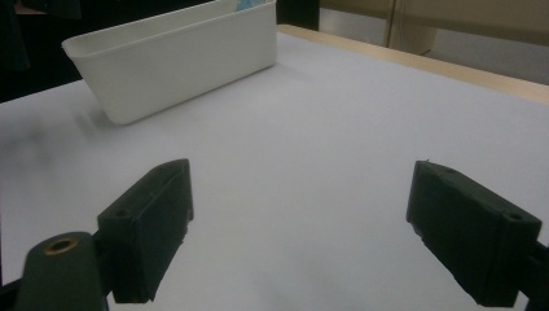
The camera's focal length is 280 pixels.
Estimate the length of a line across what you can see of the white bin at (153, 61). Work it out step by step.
Real size ≈ 25.8 cm
Opposite edges: (87, 83), (275, 35)
Size in the image = sqrt((275 - 87)^2 + (83 - 35)^2) = 194 px
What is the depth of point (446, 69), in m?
0.44
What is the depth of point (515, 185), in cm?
23.0
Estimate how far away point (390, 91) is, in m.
0.36
